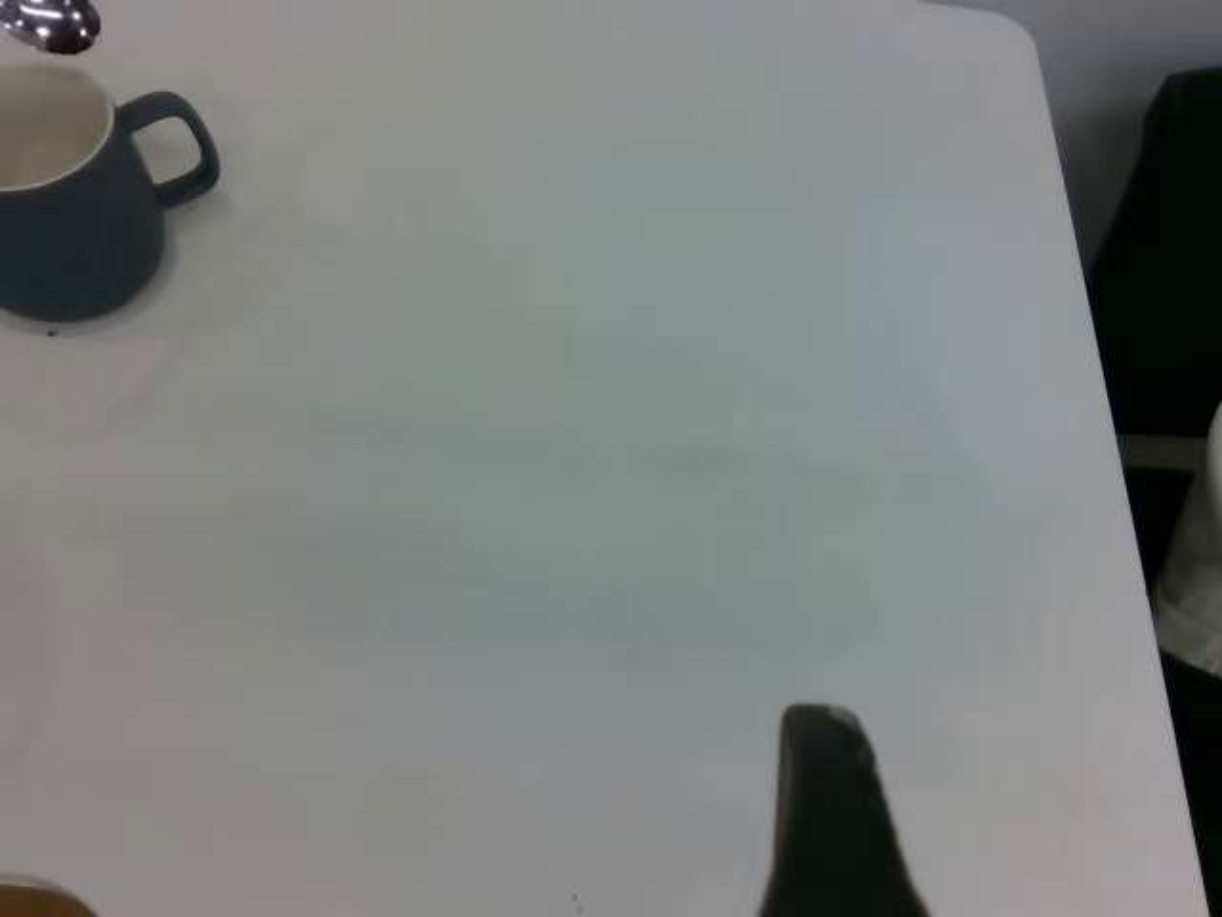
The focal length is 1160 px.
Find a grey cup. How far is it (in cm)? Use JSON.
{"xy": [75, 239], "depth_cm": 50.2}
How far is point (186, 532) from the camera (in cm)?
49.4
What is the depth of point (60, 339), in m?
0.536
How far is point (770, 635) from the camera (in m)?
0.494
